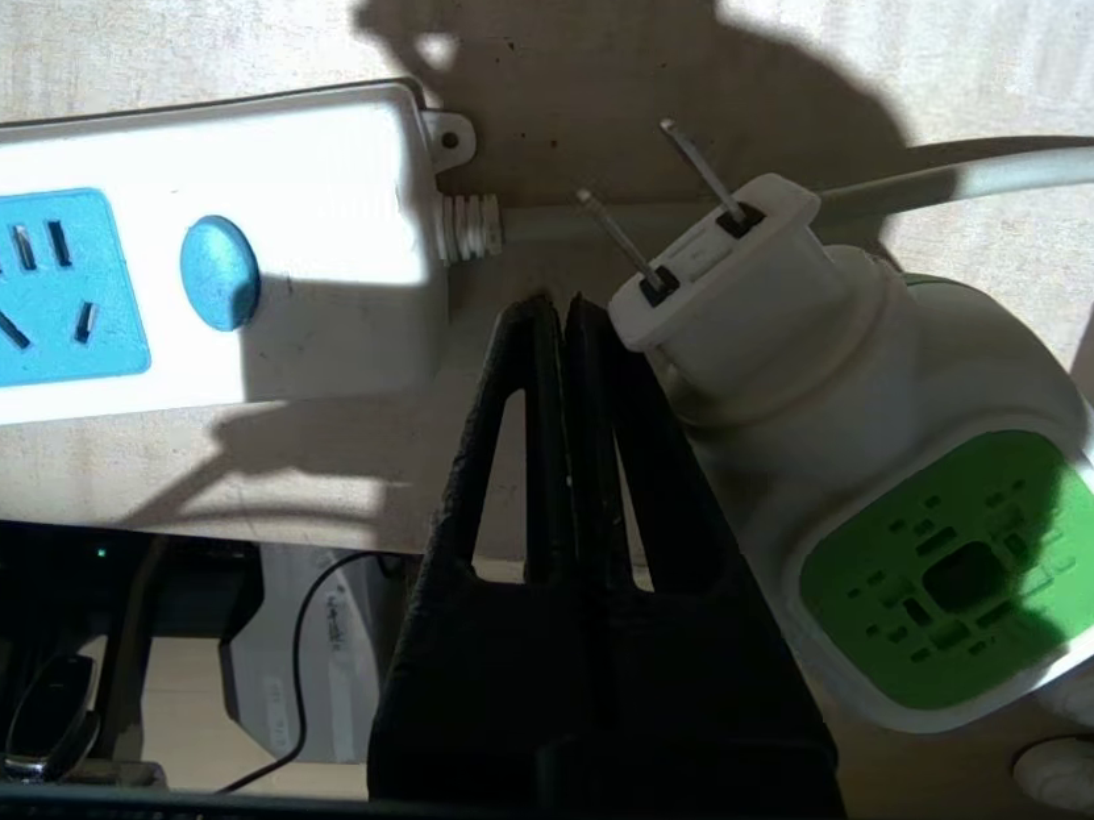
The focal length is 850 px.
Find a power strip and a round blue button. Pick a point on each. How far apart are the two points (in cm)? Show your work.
Power strip: pixel (154, 259), depth ≈ 15.4 cm
Round blue button: pixel (219, 263), depth ≈ 15.3 cm
Offset in the image plane ≈ 1.2 cm
Depth offset = 15.4 - 15.3 = 0.1 cm
Distance = √(offset in the image plane² + depth offset²) = √(1.2² + 0.1²) = 1.2 cm
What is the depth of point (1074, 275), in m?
0.18
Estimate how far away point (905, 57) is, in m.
0.16
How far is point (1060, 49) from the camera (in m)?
0.16
